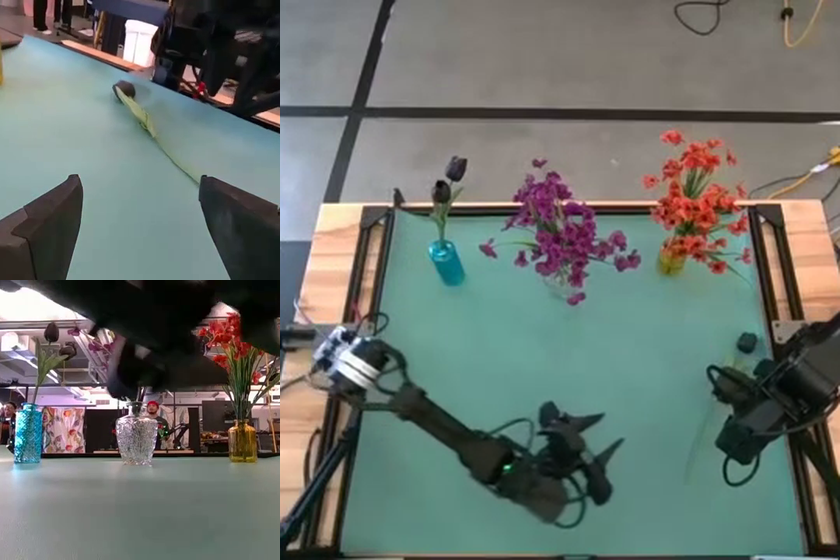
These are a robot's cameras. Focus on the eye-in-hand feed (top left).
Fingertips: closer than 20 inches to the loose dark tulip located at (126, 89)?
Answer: yes
